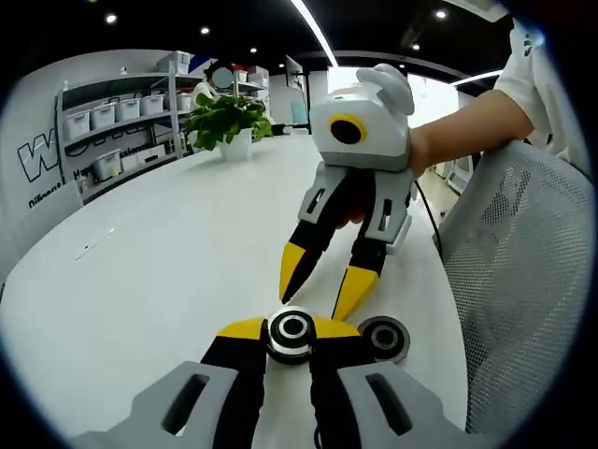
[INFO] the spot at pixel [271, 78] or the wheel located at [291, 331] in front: the wheel located at [291, 331]
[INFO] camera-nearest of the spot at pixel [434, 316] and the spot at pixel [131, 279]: the spot at pixel [434, 316]
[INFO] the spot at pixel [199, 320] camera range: 14.5cm
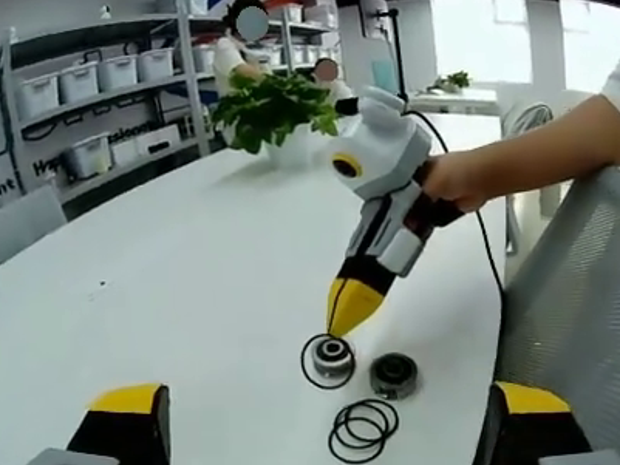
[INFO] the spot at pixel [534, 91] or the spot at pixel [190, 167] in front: the spot at pixel [190, 167]
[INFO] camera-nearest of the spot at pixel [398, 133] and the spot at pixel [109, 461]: the spot at pixel [109, 461]
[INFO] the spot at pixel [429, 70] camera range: 490.9cm
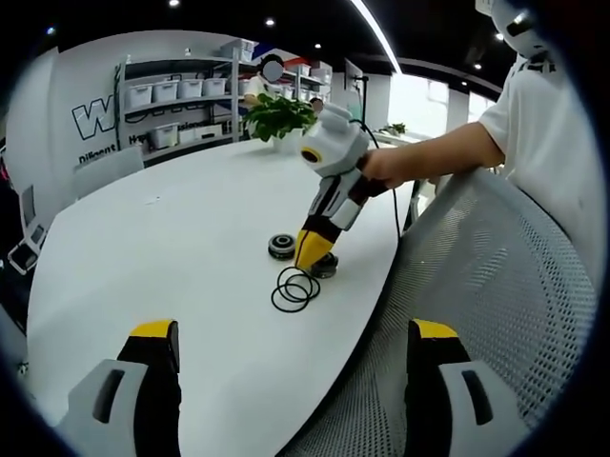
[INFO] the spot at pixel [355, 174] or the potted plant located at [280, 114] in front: the spot at pixel [355, 174]
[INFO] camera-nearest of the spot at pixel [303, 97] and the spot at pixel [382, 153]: the spot at pixel [382, 153]
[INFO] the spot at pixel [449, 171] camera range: 24.1cm
